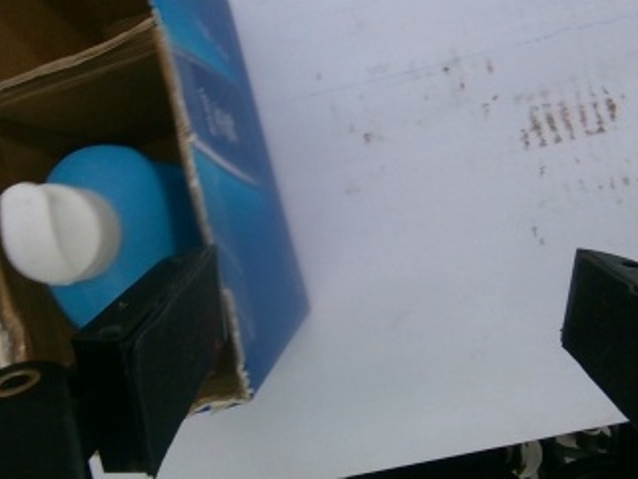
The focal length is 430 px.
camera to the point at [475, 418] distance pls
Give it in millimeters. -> 330 mm
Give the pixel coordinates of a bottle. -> [120, 226]
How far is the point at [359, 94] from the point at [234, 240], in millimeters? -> 179 mm
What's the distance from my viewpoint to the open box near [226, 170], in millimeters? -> 210 mm
